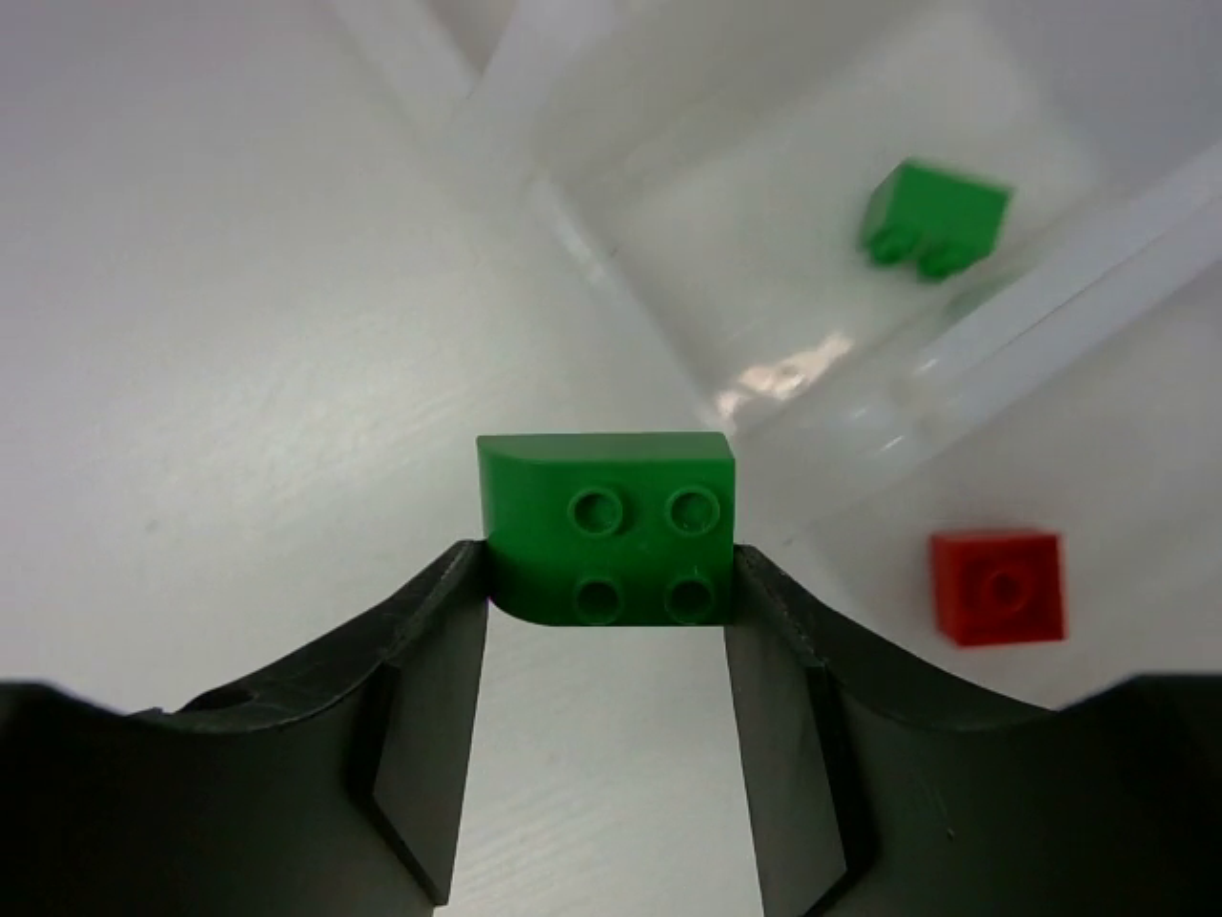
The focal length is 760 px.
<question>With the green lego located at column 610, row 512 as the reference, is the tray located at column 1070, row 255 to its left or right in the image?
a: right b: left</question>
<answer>a</answer>
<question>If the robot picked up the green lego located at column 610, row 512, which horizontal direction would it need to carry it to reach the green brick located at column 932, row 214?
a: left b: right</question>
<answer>b</answer>
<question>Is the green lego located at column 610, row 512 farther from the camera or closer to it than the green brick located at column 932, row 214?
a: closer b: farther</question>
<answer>a</answer>
